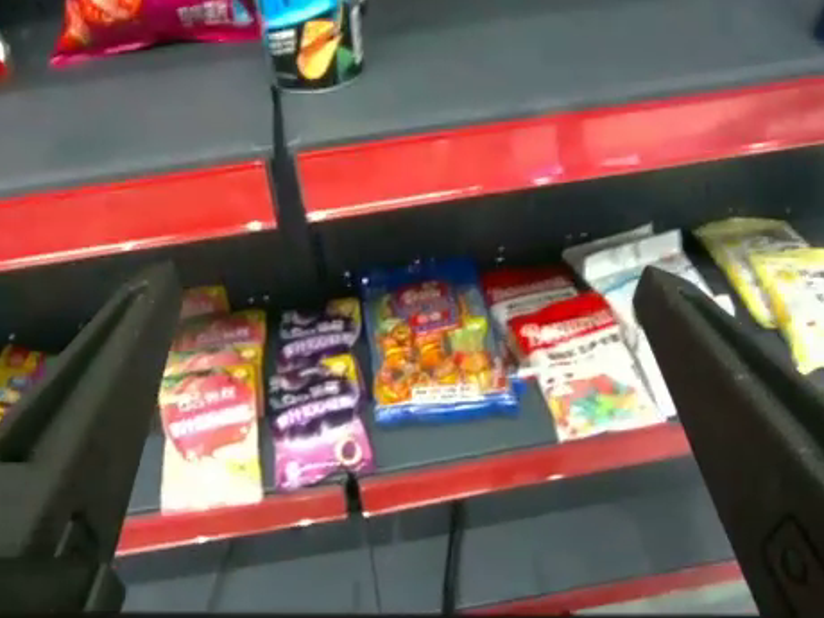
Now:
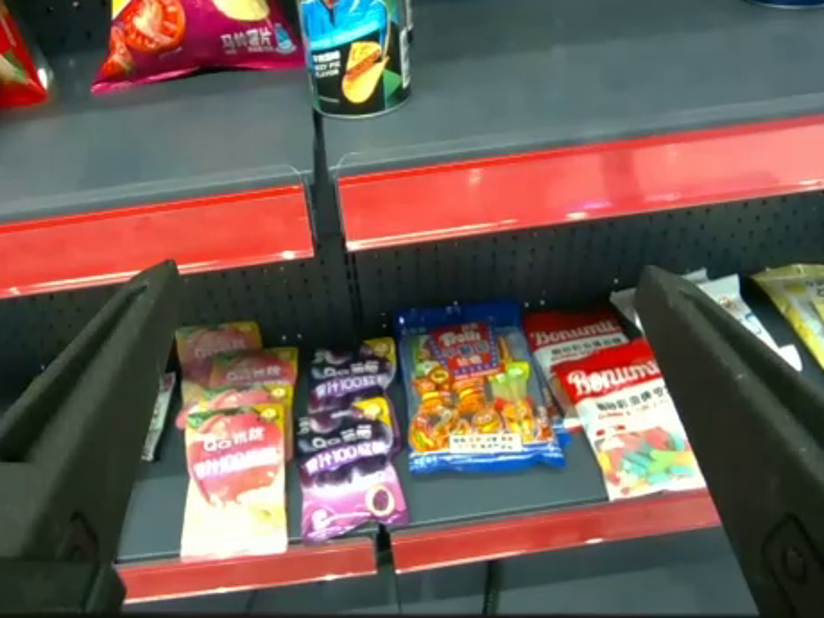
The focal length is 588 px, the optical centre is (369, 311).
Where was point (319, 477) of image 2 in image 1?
[290, 431]
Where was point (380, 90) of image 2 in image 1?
[334, 66]
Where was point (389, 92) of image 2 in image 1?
[343, 67]
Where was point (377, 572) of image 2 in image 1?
[347, 516]
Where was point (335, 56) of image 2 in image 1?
[290, 34]
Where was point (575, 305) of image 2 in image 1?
[530, 260]
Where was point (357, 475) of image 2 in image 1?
[326, 428]
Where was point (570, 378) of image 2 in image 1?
[524, 331]
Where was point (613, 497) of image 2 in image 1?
[562, 438]
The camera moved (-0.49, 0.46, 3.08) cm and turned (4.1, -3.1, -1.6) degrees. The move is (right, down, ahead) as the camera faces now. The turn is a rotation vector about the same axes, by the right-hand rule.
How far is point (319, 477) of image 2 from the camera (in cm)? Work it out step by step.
In image 1: (290, 431)
Lens distortion: small
With the camera's turn undone = (290, 431) rotated by (-4.1, 3.1, 1.6) degrees = (317, 473)
Shift in y = 473 - 477 = -4 px, too small to triangulate
Estimated depth ≈ 62.8 cm
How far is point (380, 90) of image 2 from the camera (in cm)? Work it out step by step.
In image 1: (334, 66)
Lens distortion: small
With the camera's turn undone = (334, 66) rotated by (-4.1, 3.1, 1.6) degrees = (372, 114)
Shift in y = 114 - 90 = 24 px
Pixels from centre = 114 - 311 = -197 px
Depth = (focal length × move down - pixels from centre × move ahead) / shift = (588 × 0.46 - (-197) × 3.08) / 24 = (270.48 - (-606.76)) / 24 = 877.24 / 24 = 36.6 cm
